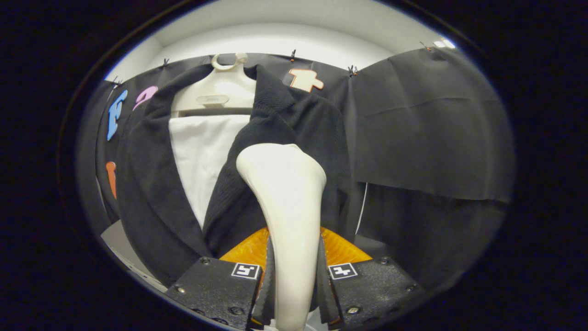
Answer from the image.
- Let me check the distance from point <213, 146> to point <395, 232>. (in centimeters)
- 81.4 centimeters.
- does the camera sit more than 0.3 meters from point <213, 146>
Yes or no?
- No.
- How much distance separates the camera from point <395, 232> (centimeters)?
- 54.8 centimeters.
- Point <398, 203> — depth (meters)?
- 0.568 meters.
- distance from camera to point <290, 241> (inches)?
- 4.0 inches.
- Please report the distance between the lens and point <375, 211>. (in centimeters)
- 71.1 centimeters.
